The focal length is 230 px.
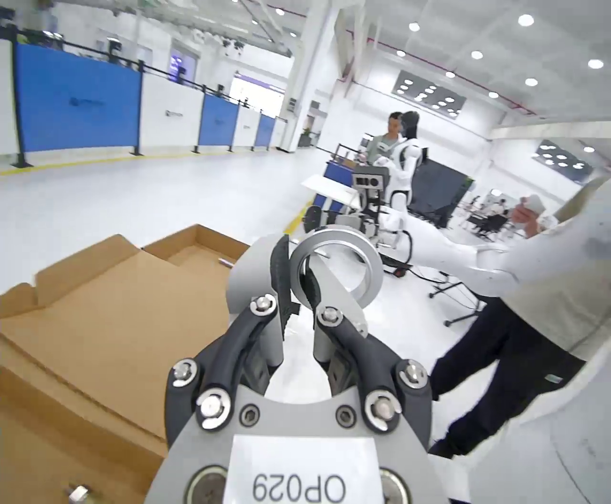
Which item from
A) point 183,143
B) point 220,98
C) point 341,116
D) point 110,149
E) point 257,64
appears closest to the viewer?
point 110,149

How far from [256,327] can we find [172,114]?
4543mm

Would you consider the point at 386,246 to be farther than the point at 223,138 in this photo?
No

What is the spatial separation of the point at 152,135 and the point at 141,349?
4.102 metres

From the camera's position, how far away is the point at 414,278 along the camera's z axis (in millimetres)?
2787

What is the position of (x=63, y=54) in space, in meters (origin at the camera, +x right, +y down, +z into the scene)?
(-2.195, -1.903, 1.848)

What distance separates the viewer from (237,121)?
5.200 m

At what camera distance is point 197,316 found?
410mm

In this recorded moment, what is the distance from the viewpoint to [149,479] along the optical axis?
244 mm

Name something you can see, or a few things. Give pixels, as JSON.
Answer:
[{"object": "bright silver metal ring", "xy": [372, 280]}]

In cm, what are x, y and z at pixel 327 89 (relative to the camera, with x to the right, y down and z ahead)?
(89.5, -480.2, 639.0)

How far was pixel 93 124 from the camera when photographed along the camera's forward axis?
8.160ft

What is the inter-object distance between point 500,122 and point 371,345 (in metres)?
8.315

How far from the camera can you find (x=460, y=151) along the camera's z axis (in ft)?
19.620

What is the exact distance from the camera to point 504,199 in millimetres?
5167

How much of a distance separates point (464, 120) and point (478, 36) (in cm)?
214.6

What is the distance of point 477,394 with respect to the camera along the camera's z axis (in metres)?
1.430

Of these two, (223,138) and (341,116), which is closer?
(223,138)
